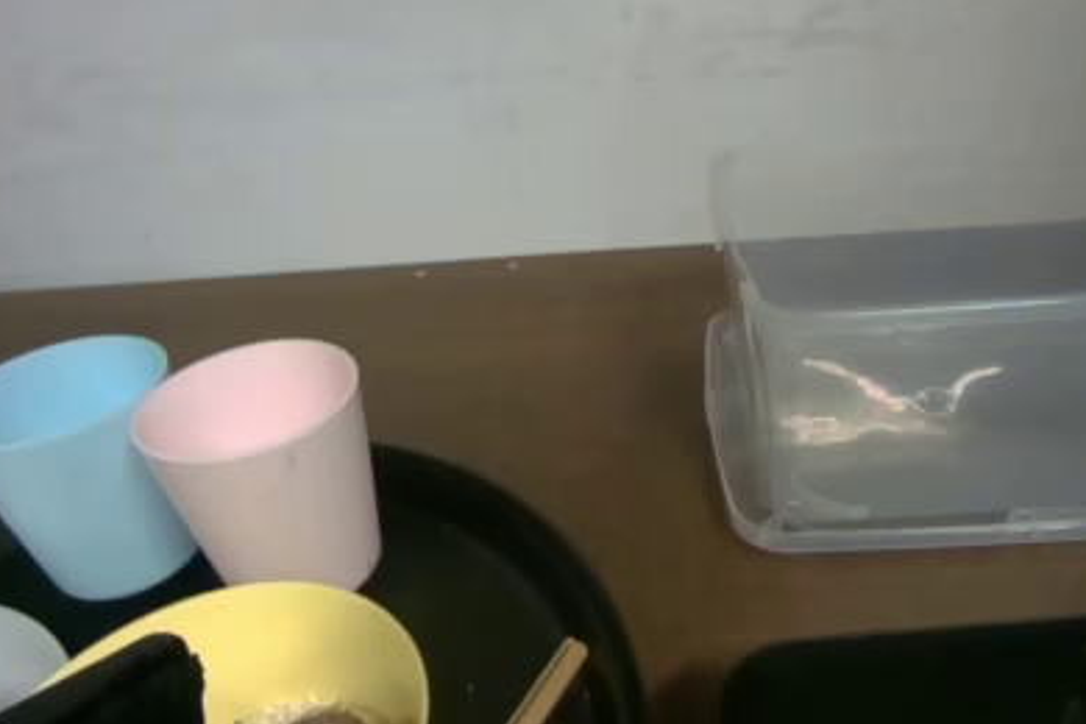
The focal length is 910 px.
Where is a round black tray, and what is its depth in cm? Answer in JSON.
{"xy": [483, 580], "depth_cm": 33.8}
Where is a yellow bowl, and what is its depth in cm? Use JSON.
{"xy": [290, 639], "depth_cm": 28.4}
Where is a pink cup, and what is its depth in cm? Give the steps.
Pixel: (254, 505)
Edges: (164, 484), (368, 458)
Span in pixels = sqrt((368 - 164)**2 + (484 - 458)**2) = 206 px
True span ~ 6.6 cm
Distance from the camera = focal length * true span / span in pixels = 910 * 6.6 / 206 = 29.2 cm
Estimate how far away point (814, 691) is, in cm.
25.5
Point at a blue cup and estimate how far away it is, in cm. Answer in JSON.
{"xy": [82, 491], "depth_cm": 32.0}
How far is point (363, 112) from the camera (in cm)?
59.2
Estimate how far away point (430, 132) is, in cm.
59.8
